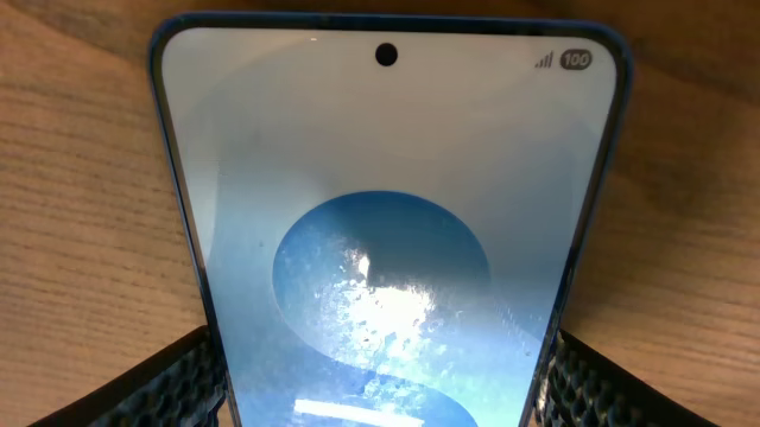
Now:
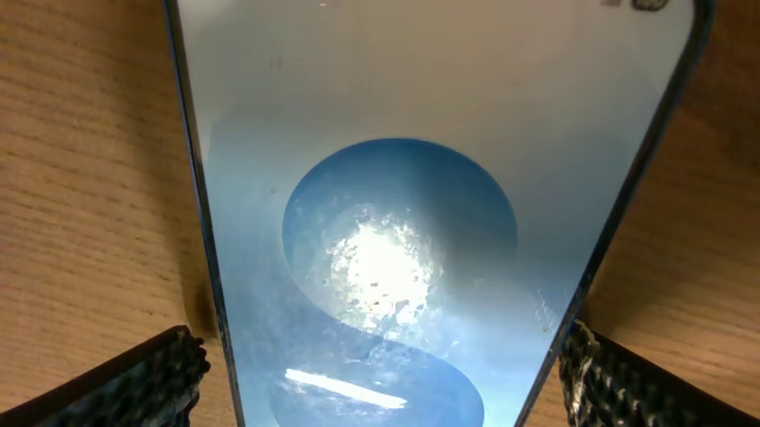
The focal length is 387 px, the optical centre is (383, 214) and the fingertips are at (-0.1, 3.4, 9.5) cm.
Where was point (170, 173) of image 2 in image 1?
[166, 253]
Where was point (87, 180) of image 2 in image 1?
[93, 265]
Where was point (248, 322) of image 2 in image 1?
[247, 366]
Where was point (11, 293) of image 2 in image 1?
[28, 368]
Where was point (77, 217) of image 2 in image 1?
[86, 297]
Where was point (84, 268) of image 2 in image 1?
[93, 340]
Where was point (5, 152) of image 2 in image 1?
[22, 246]
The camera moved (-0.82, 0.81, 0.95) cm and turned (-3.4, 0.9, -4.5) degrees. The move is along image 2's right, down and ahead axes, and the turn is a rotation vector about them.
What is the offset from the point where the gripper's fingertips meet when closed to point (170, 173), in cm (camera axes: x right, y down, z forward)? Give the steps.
Same point in image 1: (166, 253)
Lens distortion: small
With the camera's turn undone = (166, 253) rotated by (3.4, -0.9, 4.5) degrees = (157, 213)
Shift in y = 213 - 173 = 40 px
Pixels from centre = 213 - 214 = -1 px
Depth = (focal length * move down - pixels from centre * move ahead) / shift = (387 * 0.81 - (-1) * 0.95) / 40 = (313.47 - (-0.95)) / 40 = 314.42 / 40 = 7.9 cm
Right of the camera = (x - centre x) * depth / focal length = (170 - 383) * 7.9 / 387 = -4.3 cm
Down from the camera = (y - centre y) * depth / focal length = (173 - 214) * 7.9 / 387 = -0.8 cm
Offset = (right, down, depth) - fingertips = (-4.3, -0.8, 7.9) - (-0.1, 3.4, 9.5) = (-4.2, -4.2, -1.6) cm
Between the fingers? no
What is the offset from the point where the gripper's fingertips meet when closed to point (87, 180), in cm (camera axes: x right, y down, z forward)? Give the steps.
Same point in image 1: (93, 265)
Lens distortion: small
With the camera's turn undone = (93, 265) rotated by (3.4, -0.9, 4.5) degrees = (82, 219)
Shift in y = 219 - 180 = 39 px
Pixels from centre = 219 - 214 = 5 px
Depth = (focal length * move down - pixels from centre * move ahead) / shift = (387 * 0.81 - 5 * 0.95) / 39 = (313.47 - 4.75) / 39 = 308.72 / 39 = 7.9 cm
Right of the camera = (x - centre x) * depth / focal length = (87 - 383) * 7.9 / 387 = -6.0 cm
Down from the camera = (y - centre y) * depth / focal length = (180 - 214) * 7.9 / 387 = -0.7 cm
Offset = (right, down, depth) - fingertips = (-6.0, -0.7, 7.9) - (-0.1, 3.4, 9.5) = (-5.9, -4.1, -1.6) cm
Between the fingers? no
